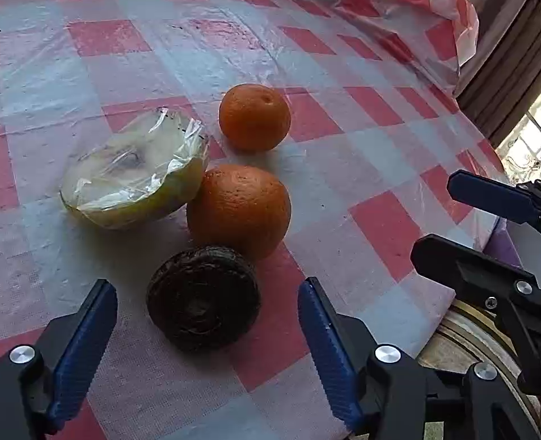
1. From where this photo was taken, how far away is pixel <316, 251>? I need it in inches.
approximately 7.3 in
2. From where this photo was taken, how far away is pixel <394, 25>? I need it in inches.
approximately 18.5 in
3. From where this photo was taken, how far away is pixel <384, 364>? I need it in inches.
approximately 2.9 in
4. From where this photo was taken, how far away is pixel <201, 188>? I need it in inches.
approximately 5.3 in
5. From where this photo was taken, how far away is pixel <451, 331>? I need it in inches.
approximately 7.8 in
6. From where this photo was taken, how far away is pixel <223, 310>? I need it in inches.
approximately 4.7 in
